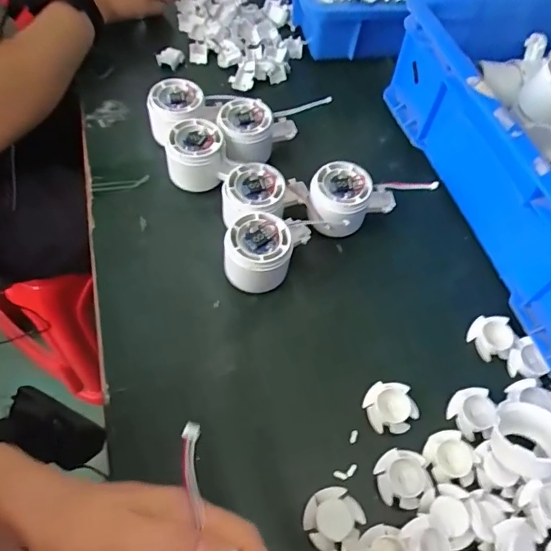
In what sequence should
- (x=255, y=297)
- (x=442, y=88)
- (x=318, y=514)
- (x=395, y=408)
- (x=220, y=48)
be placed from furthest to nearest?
(x=220, y=48) → (x=442, y=88) → (x=255, y=297) → (x=395, y=408) → (x=318, y=514)

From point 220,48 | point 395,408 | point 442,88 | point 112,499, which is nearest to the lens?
point 112,499

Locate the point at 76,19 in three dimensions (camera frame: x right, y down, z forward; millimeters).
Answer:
(-225, -290, 539)

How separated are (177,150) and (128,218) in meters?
0.08

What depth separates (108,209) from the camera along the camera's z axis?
47.9cm

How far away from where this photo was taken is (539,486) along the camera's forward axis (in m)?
0.34

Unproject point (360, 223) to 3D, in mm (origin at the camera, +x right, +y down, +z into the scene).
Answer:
(85, -52, 477)

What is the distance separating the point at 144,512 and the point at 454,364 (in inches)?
11.70

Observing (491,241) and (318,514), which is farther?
(491,241)

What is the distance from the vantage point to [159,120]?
0.49 meters

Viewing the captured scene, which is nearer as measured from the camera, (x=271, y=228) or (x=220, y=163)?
(x=271, y=228)

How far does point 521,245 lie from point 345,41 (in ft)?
1.11

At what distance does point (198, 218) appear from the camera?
0.48 m

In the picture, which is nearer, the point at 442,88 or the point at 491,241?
the point at 491,241

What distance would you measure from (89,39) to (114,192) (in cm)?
21.3

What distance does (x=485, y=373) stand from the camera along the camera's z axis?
0.42 metres

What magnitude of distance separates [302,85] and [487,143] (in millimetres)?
266

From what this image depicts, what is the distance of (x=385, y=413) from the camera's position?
1.271ft

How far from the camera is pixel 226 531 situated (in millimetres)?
240

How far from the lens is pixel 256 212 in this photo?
421mm

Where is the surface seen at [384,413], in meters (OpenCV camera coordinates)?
(0.089, 0.112, 0.387)

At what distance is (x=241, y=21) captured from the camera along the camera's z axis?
0.62m

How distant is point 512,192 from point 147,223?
335 mm
